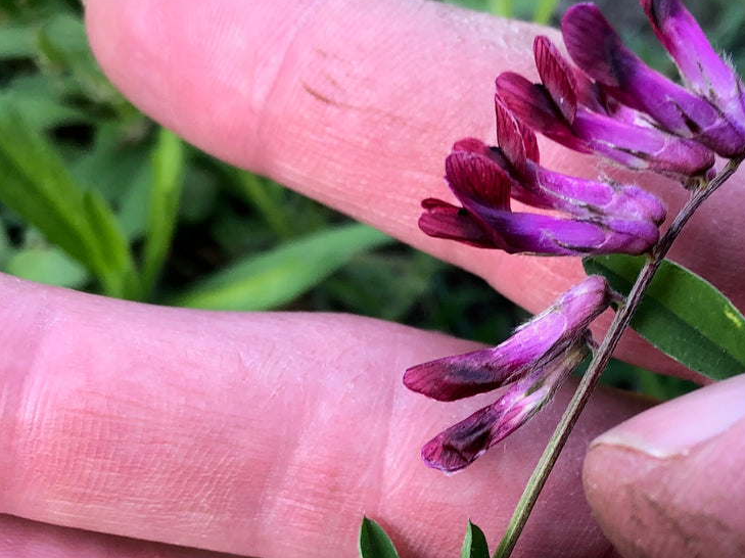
Q: Measure the flower stem seen at (x=600, y=364) to the purple vetch flower seen at (x=526, y=228), straight line. Report lengths in inches.
A: 0.5 inches.
Q: please estimate depth for the flower stem seen at (x=600, y=364)
Report lengths in inches.
A: 4.7 inches.
Q: I want to know how far the purple vetch flower seen at (x=526, y=228) is from the camera. Report lengths in inches.
A: 4.6 inches.
Q: Which one is deeper in the image, the flower cluster seen at (x=577, y=204) or pixel (x=192, y=520)?
A: Pixel (x=192, y=520).
Q: i need the depth for pixel (x=627, y=102)
Report lengths in inches.
A: 4.6 inches.
Q: how about pixel (x=420, y=63), is it farther than 10 inches from the camera
Yes or no?
A: No.
Q: Taking 10 inches as the threshold, is pixel (x=573, y=366) beyond it from the camera? Yes or no?
A: No.
Q: Next, the distance between pixel (x=627, y=102) and the flower cluster seen at (x=577, y=204). Report lengths in inches.
A: 0.3 inches.
